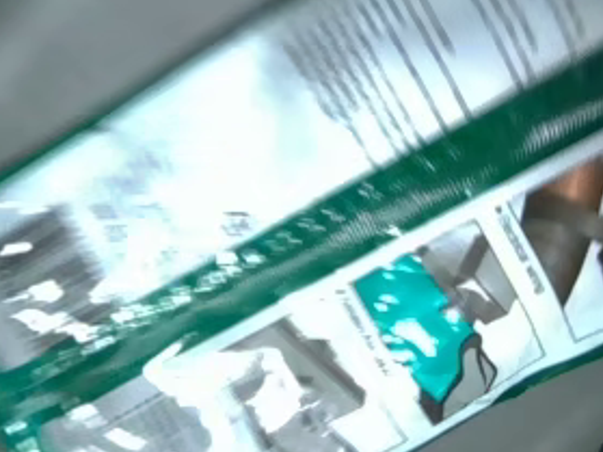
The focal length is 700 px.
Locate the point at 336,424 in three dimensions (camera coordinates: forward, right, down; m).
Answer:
(0.210, 0.010, 0.059)

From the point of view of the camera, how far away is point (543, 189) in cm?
19.3

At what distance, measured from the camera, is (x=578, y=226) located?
7.67 inches

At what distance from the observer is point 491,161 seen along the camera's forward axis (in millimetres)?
192

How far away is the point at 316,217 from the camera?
19.8cm

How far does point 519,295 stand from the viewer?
0.654 ft

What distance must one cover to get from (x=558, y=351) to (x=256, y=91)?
0.368ft

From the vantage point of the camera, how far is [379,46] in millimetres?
188

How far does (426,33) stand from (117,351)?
127mm

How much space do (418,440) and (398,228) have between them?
0.064 meters

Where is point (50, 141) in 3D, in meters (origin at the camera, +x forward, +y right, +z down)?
(0.204, -0.075, -0.025)

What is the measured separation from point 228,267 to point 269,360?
0.100 feet

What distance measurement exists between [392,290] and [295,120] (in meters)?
0.055

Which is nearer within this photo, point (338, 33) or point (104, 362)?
point (338, 33)

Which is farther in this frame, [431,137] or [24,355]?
[24,355]

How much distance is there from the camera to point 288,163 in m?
0.196

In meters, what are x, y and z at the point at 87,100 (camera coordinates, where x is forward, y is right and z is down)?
(0.201, -0.063, -0.037)

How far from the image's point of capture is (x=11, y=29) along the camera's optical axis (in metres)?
0.198

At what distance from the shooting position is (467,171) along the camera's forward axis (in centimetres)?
19.3

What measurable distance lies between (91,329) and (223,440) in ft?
0.172
